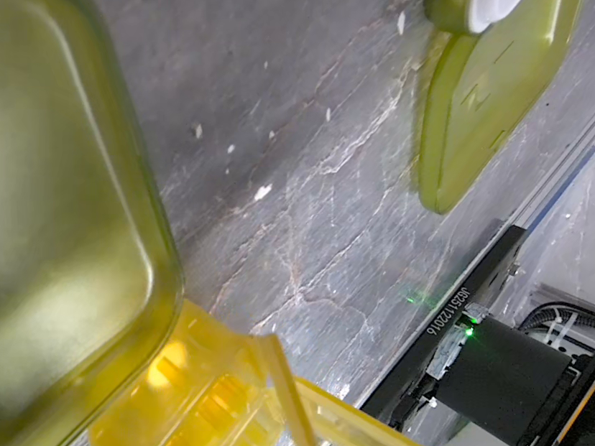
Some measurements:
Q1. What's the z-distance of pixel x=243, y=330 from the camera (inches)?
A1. 5.6 inches.

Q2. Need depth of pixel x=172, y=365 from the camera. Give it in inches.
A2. 4.1 inches from the camera.

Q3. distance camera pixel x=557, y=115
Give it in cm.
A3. Looks like 37.0 centimeters.

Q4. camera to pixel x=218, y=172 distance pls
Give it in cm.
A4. Somewhere near 10.5 centimeters.

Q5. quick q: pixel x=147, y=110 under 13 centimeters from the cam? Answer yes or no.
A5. Yes.

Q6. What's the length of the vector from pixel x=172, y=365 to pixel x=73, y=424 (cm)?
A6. Around 2.6 centimeters, point to point.

